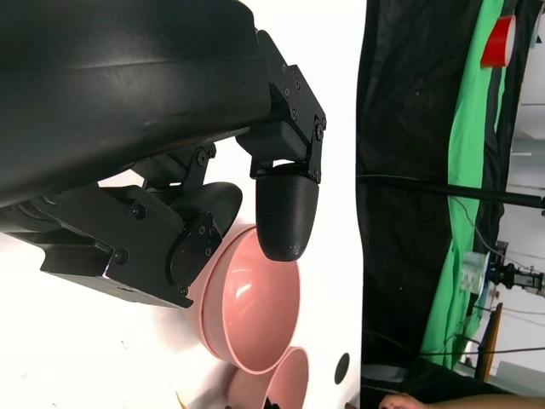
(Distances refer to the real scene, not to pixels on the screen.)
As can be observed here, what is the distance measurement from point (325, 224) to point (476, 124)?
52.3 cm

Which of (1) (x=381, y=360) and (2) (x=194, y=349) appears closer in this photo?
(2) (x=194, y=349)

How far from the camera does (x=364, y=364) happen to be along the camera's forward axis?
3.321 ft

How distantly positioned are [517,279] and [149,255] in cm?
137.9

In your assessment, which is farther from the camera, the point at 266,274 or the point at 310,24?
the point at 310,24

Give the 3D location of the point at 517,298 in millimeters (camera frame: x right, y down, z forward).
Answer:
(1389, 544, 1930)

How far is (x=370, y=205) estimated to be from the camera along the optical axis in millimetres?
899

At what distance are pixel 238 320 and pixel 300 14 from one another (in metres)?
0.338

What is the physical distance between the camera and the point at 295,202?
132 mm

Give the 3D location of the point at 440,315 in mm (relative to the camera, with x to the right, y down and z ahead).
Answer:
(430, 292, 880)

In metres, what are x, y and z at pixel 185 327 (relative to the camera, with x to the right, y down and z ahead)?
(-0.084, 0.113, 0.309)

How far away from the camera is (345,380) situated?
0.649m

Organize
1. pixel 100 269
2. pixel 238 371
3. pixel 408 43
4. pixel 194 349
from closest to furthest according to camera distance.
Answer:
1. pixel 100 269
2. pixel 194 349
3. pixel 238 371
4. pixel 408 43

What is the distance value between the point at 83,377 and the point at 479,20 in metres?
0.851

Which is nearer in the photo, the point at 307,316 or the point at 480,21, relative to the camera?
the point at 307,316

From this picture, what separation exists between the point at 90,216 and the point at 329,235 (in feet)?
1.502

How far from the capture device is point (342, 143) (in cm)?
50.7

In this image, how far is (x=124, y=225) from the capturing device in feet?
0.277

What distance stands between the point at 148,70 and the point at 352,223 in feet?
1.769

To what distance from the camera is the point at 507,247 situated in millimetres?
1821

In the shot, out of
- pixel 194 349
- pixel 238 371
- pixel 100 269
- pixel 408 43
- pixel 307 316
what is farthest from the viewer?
pixel 408 43

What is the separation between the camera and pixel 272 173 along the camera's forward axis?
0.137m

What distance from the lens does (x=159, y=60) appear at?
0.065 m
